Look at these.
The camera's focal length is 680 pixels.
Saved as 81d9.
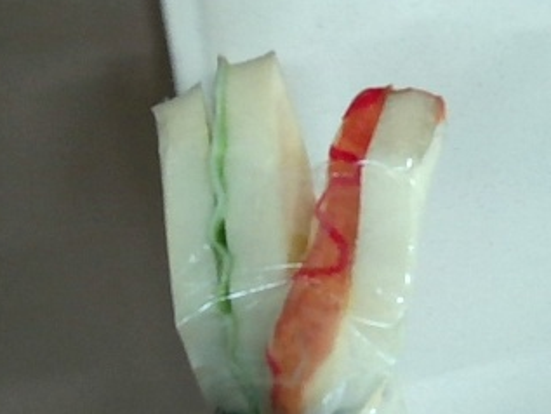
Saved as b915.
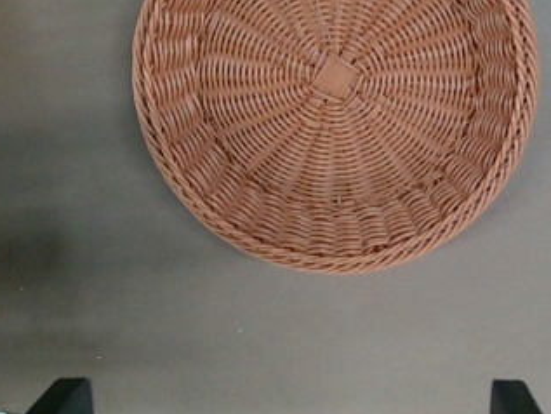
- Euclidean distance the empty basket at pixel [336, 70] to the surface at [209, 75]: 10 centimetres
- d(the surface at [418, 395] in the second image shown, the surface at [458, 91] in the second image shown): 28 centimetres
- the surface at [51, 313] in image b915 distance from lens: 64 centimetres
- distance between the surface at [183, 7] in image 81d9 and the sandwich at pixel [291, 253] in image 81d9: 11 centimetres
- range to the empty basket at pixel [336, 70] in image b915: 52 centimetres
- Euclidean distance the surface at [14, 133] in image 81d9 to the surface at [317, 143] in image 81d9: 10 centimetres
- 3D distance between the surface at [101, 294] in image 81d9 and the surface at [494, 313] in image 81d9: 16 centimetres
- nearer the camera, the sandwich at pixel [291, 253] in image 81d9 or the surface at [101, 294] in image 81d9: The sandwich at pixel [291, 253] in image 81d9
